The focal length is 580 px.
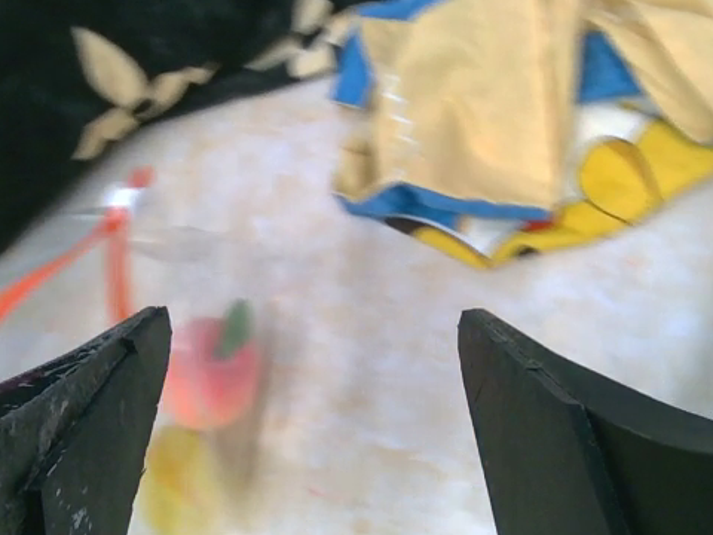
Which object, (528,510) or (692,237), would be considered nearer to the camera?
(528,510)

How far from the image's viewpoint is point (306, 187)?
480 millimetres

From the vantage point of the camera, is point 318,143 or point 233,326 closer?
point 233,326

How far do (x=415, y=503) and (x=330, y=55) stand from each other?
36.3cm

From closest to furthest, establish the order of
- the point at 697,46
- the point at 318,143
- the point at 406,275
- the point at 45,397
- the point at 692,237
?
1. the point at 45,397
2. the point at 697,46
3. the point at 692,237
4. the point at 406,275
5. the point at 318,143

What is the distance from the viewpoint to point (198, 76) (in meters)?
0.502

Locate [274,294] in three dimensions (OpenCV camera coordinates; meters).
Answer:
(-0.065, 0.021, 0.458)

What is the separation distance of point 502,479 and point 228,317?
366mm

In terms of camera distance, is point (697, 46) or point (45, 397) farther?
point (697, 46)

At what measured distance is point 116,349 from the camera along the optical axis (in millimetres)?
113

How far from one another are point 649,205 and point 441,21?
186 millimetres

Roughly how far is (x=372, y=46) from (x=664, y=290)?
27.0cm

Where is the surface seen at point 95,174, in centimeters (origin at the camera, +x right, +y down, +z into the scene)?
(-26.4, -9.4, 57.1)

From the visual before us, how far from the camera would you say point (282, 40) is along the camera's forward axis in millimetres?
518

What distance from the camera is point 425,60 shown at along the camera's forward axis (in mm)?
409

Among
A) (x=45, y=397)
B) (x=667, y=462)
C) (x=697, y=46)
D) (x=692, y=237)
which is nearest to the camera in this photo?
(x=667, y=462)

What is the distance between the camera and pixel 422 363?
40.1 cm

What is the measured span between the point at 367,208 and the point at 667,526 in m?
0.348

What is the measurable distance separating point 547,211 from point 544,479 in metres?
0.310

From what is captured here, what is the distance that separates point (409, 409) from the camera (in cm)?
39.5

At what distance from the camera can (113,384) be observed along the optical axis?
109mm

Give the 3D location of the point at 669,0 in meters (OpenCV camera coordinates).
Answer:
(0.194, -0.166, 0.360)

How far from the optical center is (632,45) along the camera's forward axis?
1.199ft
